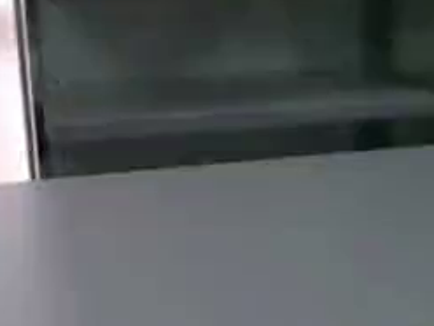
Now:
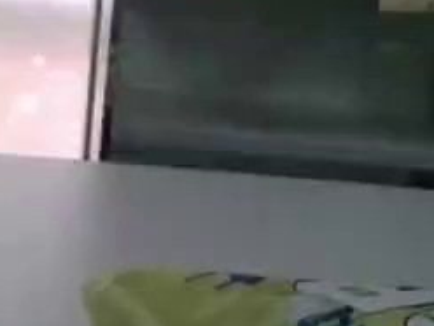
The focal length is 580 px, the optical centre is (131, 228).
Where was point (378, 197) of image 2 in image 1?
[310, 169]
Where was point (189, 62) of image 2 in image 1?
[119, 46]
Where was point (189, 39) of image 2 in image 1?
[115, 23]
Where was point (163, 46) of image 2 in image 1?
[90, 35]
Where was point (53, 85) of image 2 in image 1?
out of view
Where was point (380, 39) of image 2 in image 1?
out of view
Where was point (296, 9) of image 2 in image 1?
out of view
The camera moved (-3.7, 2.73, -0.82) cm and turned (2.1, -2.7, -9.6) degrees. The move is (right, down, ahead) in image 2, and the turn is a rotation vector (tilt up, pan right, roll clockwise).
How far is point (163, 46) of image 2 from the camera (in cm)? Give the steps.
Same point in image 1: (90, 35)
Lens distortion: small
Without the rotation = (90, 35) rotated by (-2.1, 2.7, 9.6) degrees = (148, 57)
Disparity in x = 148 - 163 = -15 px
Pixels from centre = 148 - 131 = 17 px
Depth = (focal length · move right - pixels from centre · move ahead) / disparity = (580 · (-3.7) - 17 · (-0.82)) / (-15) = (-2146 - (-13.94)) / (-15) = -2132.06 / (-15) = 142.1 cm
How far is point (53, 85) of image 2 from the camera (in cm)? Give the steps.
Same point in image 1: out of view, so can't triangulate
Depth ≈ 165.3 cm
